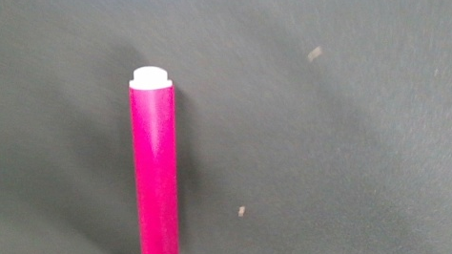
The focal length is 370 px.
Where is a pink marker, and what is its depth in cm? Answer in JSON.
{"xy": [151, 89], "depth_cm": 12.2}
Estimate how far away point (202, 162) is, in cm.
16.3
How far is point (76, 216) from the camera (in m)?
0.181
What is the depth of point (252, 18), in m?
0.140
